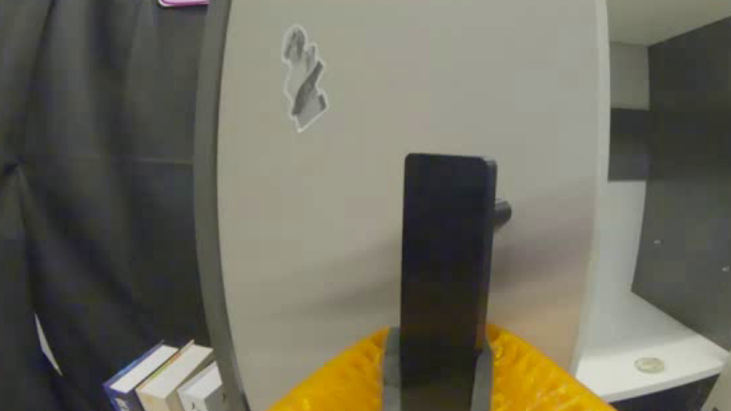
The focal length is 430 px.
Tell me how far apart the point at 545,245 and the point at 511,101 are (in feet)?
0.205

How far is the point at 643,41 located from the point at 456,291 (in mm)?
622

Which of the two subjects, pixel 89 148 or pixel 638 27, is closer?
pixel 638 27

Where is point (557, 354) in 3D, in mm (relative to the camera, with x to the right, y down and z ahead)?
(70, 69, 144)

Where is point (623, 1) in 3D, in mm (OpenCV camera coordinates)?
(285, -248, 355)

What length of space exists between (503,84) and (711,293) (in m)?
0.490

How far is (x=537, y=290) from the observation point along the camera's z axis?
0.485ft

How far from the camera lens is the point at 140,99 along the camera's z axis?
805 mm

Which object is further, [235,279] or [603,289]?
[603,289]

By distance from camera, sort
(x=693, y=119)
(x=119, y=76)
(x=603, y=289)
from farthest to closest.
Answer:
(x=119, y=76) → (x=603, y=289) → (x=693, y=119)

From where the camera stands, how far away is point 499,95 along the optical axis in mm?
149

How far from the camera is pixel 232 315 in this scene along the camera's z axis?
0.330m

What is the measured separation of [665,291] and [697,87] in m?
0.345

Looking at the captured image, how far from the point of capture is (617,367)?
403 millimetres

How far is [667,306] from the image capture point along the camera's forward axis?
1.653 ft

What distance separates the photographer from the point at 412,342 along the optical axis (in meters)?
0.130

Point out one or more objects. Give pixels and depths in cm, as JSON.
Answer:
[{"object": "grey shoe cabinet", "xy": [643, 3], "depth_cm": 34.6}]

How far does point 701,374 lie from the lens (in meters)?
0.338
